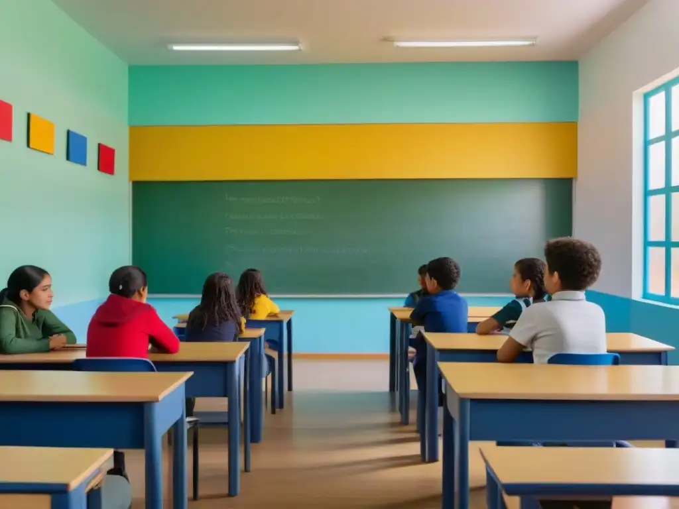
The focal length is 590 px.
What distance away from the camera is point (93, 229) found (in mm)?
5520

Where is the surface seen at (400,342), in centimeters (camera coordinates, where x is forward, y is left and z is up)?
(441, -45, -65)

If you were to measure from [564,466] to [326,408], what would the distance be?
3267 mm

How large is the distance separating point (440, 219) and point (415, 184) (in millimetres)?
456

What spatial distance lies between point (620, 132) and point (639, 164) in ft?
1.29

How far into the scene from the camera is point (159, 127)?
6.36 meters

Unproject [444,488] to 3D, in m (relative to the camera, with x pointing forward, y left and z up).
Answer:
(2.36, -0.42, -0.93)

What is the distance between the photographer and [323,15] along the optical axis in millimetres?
4961

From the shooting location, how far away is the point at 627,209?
517 cm

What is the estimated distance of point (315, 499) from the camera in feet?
9.18

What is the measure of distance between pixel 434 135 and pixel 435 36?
3.64 feet

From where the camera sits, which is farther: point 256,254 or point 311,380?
point 256,254

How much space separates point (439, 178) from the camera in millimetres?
6316

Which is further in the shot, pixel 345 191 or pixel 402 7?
pixel 345 191

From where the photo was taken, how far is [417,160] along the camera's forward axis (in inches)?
248

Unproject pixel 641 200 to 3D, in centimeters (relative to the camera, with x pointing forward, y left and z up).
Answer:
(509, -259, 46)

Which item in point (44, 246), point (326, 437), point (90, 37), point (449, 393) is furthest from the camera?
point (90, 37)

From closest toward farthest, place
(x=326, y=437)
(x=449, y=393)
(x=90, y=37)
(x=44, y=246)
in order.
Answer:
(x=449, y=393) → (x=326, y=437) → (x=44, y=246) → (x=90, y=37)

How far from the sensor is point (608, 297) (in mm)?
5570

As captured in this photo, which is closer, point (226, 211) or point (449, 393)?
point (449, 393)

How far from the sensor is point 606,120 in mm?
5586

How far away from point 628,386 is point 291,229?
4694 millimetres

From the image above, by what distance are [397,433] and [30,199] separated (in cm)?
312
